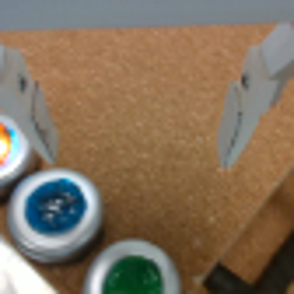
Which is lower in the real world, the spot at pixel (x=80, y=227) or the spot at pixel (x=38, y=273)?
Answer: spot at pixel (x=38, y=273)
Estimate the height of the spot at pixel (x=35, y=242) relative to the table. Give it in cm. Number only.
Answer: 3.5
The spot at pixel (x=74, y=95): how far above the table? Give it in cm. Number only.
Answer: 0.0
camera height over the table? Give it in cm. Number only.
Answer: 30.3
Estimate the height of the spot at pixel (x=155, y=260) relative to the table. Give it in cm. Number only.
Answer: 3.3
